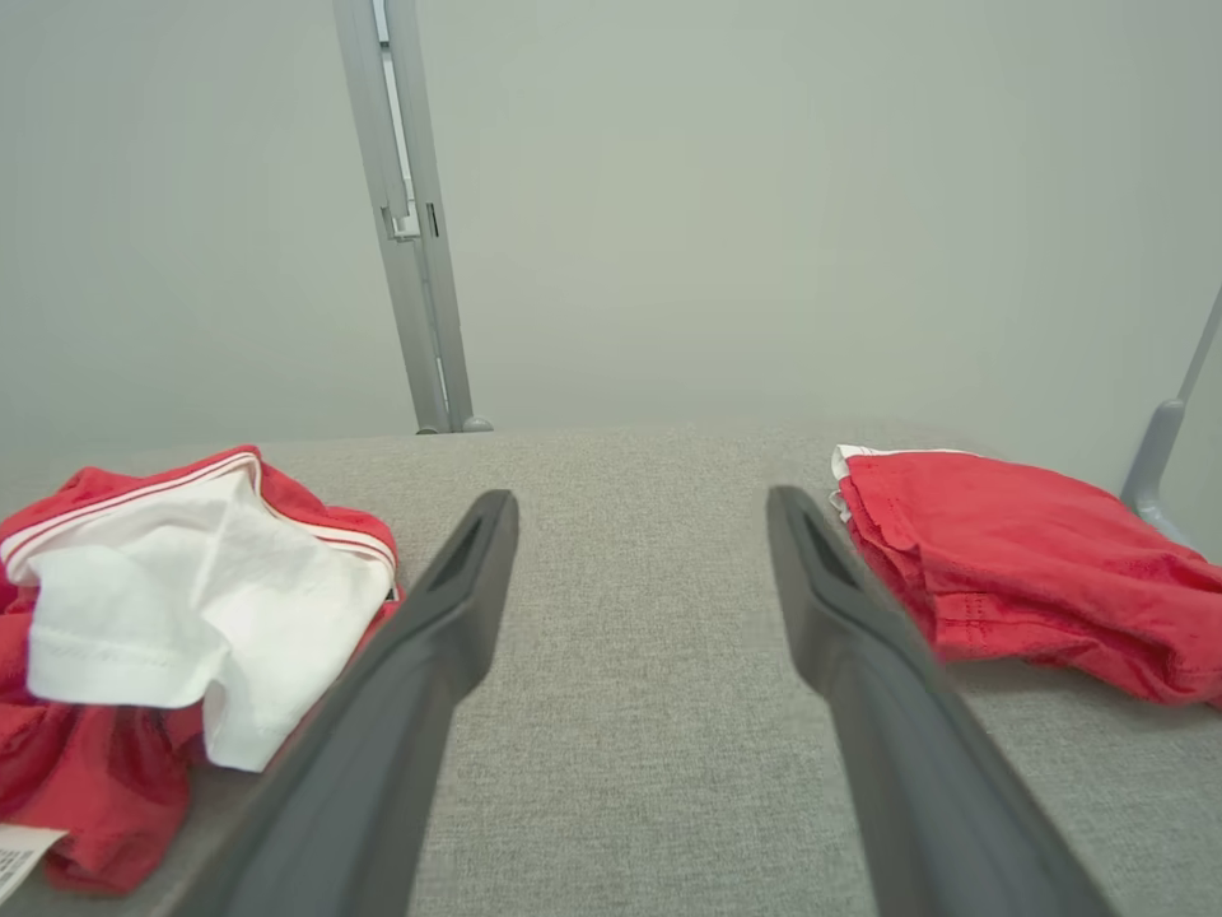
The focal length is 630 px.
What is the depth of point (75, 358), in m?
0.692
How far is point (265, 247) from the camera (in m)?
0.659
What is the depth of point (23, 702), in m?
0.176
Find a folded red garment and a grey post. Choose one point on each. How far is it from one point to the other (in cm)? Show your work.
Folded red garment: at (1066, 585), depth ~ 24.1 cm
Grey post: at (406, 260), depth ~ 67.6 cm
Difference in the image plane ~ 48.2 cm
Depth difference = 67.6 - 24.1 = 43.5 cm
Total distance = sqrt(difference in the image plane**2 + depth difference**2) = sqrt(48.2**2 + 43.5**2) = 64.9 cm
